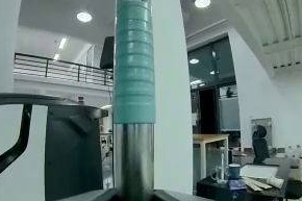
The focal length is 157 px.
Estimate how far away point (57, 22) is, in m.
5.48
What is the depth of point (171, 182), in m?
0.47
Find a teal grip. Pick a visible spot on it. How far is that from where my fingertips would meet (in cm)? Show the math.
Where the fingertips would meet: at (127, 185), depth ≈ 10.7 cm
Teal grip: at (133, 50), depth ≈ 9.7 cm
Ahead = object depth - fingertip depth = 9.7 - 10.7 = -1.0 cm
Right of the fingertips ≈ 0.4 cm
Down from the fingertips ≈ -9.2 cm
Total distance = √(ahead² + right² + down²) = √((-1.0)² + 0.4² + (-9.2)²) = 9.3 cm
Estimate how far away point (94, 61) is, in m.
6.96
